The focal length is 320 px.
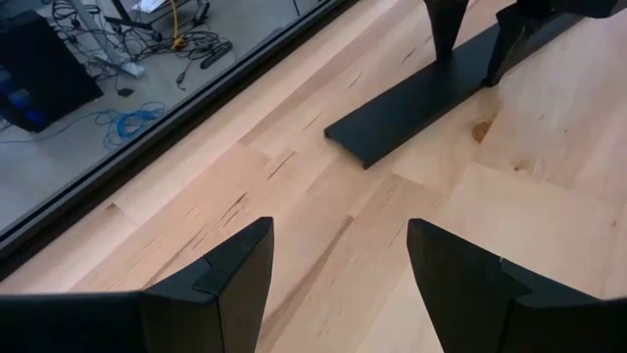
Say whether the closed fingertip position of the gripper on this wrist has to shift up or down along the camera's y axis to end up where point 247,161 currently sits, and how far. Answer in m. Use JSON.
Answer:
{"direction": "up", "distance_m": 0.033}

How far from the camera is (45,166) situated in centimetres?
147.7

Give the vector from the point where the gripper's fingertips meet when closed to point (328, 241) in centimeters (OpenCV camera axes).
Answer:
(-0.3, 1.6, 7.2)

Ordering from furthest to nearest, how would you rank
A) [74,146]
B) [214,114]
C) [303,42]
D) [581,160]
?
[74,146] → [303,42] → [214,114] → [581,160]

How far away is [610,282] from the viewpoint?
0.479ft

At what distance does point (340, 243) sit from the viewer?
0.180 meters

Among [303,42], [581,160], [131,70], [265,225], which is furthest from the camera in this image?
[131,70]

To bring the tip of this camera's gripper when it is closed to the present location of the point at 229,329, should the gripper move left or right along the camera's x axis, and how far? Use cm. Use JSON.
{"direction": "left", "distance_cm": 2.8}

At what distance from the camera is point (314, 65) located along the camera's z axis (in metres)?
0.306

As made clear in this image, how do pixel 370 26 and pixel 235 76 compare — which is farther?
pixel 370 26

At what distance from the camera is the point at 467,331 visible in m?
0.073

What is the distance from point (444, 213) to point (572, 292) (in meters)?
0.123

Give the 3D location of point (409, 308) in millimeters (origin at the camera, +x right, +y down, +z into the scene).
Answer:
(45, 62, 152)

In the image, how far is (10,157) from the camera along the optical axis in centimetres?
156.0

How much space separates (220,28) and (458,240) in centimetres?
234.8

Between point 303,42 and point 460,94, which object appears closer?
point 460,94

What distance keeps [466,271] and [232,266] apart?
0.174ft

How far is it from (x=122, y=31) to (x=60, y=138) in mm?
958

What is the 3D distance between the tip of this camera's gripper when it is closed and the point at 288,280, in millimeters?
75

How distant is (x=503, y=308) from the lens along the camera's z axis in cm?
6.2

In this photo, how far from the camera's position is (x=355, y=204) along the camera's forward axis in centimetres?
19.5

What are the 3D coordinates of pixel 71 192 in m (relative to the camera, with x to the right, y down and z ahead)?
(-0.175, 0.009, 0.224)

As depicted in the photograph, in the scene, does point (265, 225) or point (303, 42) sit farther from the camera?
point (303, 42)

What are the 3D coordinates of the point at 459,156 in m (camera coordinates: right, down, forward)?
(0.094, -0.016, 0.206)

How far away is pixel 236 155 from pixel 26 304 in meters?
0.212

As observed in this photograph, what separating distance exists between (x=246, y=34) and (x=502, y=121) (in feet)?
6.727

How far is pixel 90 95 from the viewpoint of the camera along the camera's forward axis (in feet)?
5.750
